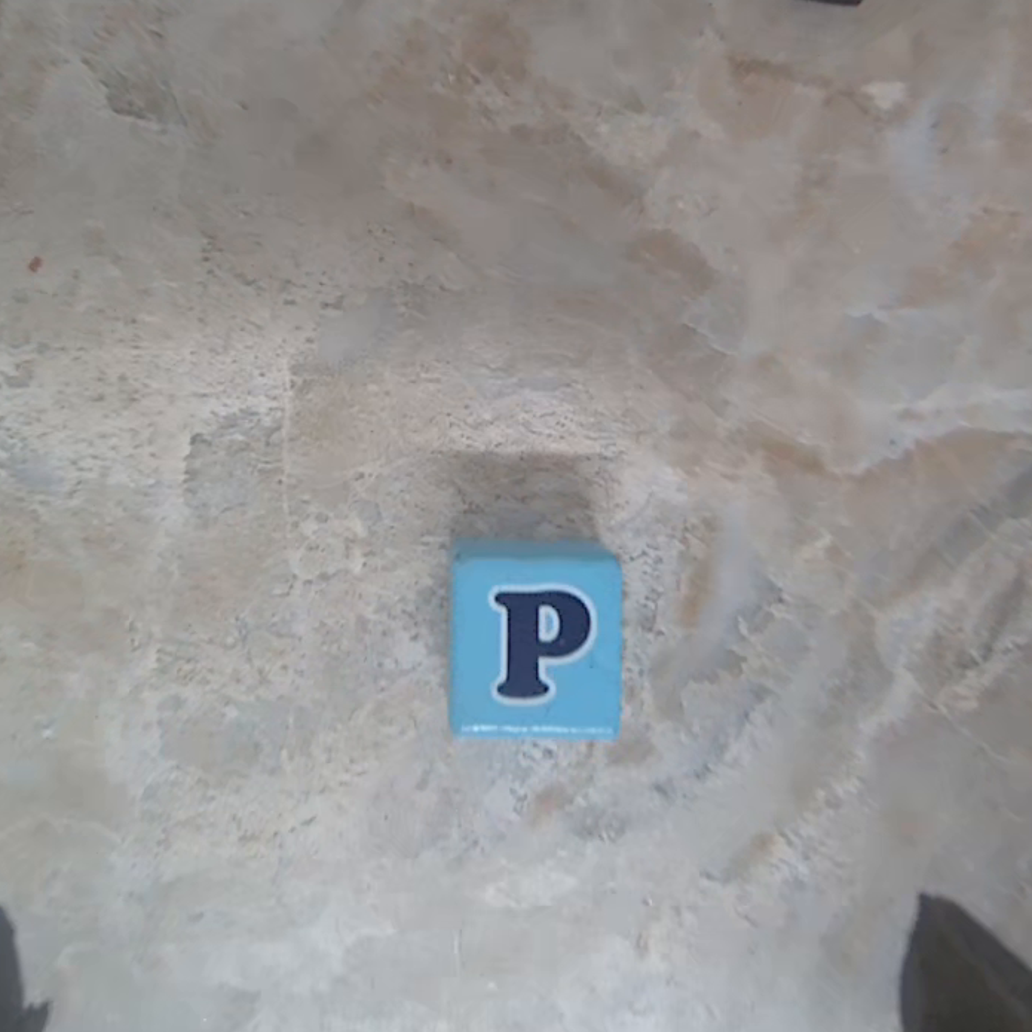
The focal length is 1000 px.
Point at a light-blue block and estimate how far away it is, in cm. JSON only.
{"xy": [533, 593], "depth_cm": 16.1}
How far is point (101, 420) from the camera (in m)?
0.175
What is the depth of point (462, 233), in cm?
17.7
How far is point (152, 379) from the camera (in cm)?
17.5
